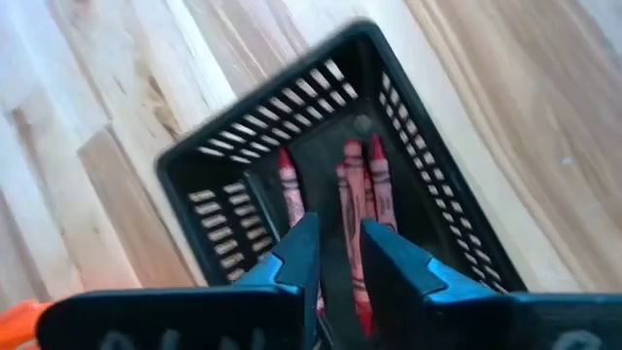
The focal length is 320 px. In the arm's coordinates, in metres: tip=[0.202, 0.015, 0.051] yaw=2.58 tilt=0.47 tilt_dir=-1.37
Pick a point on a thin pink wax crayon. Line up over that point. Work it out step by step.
Thin pink wax crayon: at (286, 166)
Going straight down, the gripper lands at: (373, 209)
Gap right in the picture ~ -0.048 m
Gap up in the picture ~ 0.022 m
Picture right, in the arm's axes = (cos(yaw), sin(yaw)) = (cos(2.58), sin(2.58)) = (-0.846, 0.533)
Picture up, in the arm's axes = (-sin(yaw), cos(yaw)) = (-0.533, -0.846)
Move = gap right * picture right + gap up * picture up = -0.048 * (-0.846, 0.533) + 0.022 * (-0.533, -0.846) = (0.029, -0.044) m
New position = tip + move = (0.202, 0.015) + (0.029, -0.044) = (0.231, -0.029) m
Length of the move = sqrt(0.029**2 + (-0.044)**2) = 0.053 m
Lined up to begin with (within 0.02 m)? 0.053 >= 0.02, so no
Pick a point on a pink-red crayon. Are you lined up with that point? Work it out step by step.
Pink-red crayon: at (379, 163)
Going straight down, the gripper lands at: (373, 209)
Gap right in the picture ~ 0.003 m
Gap up in the picture ~ 0.023 m
Picture right, in the arm's axes = (cos(yaw), sin(yaw)) = (cos(2.58), sin(2.58)) = (-0.846, 0.533)
Picture up, in the arm's axes = (-sin(yaw), cos(yaw)) = (-0.533, -0.846)
Move = gap right * picture right + gap up * picture up = 0.003 * (-0.846, 0.533) + 0.023 * (-0.533, -0.846) = (-0.015, -0.018) m
New position = tip + move = (0.202, 0.015) + (-0.015, -0.018) = (0.187, -0.003) m
Length of the move = sqrt((-0.015)**2 + (-0.018)**2) = 0.023 m
Lined up (within 0.02 m)? 0.023 >= 0.02, so no
